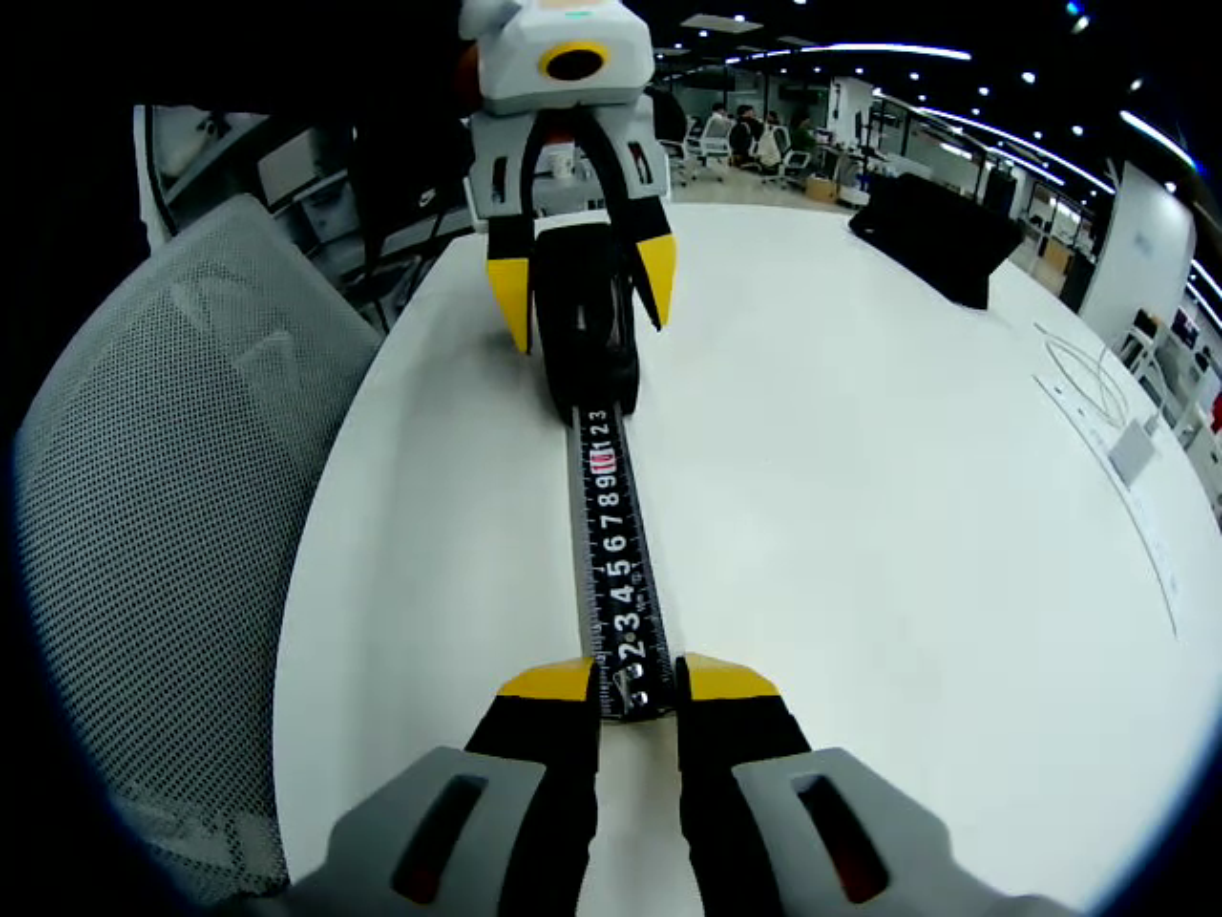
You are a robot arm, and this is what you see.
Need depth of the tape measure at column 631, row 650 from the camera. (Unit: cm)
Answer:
12 cm
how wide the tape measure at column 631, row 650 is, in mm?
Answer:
24 mm
